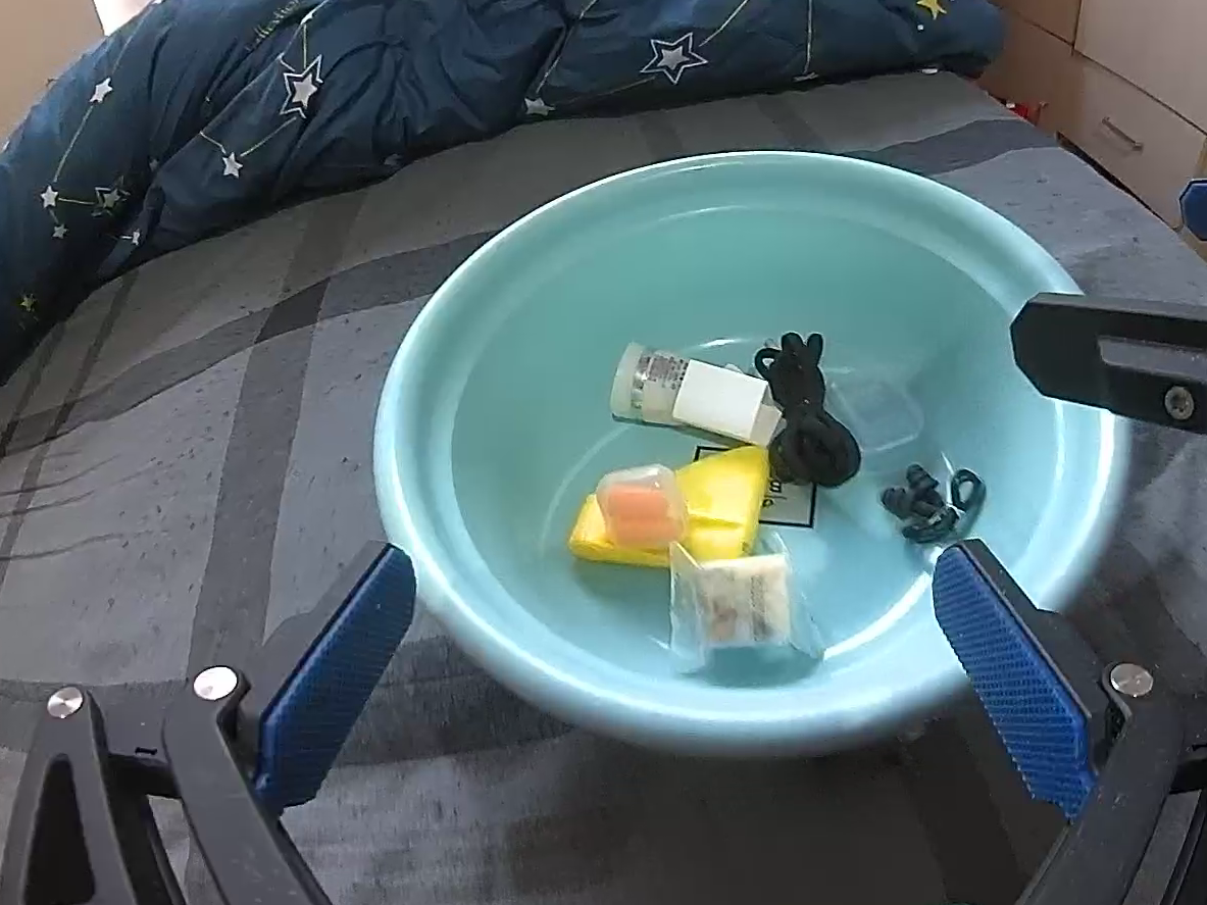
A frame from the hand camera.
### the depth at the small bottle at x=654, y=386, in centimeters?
Roughly 29.2 centimeters from the viewpoint.

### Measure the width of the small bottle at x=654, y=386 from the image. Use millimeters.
That'd be about 30 millimeters.

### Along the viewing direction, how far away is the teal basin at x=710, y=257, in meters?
I'd estimate 0.318 meters.

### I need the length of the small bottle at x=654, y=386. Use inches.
My estimate is 3.1 inches.

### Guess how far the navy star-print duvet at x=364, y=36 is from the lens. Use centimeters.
44.5 centimeters from the camera.

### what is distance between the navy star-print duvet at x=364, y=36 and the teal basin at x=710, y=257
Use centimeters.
Roughly 38.9 centimeters.

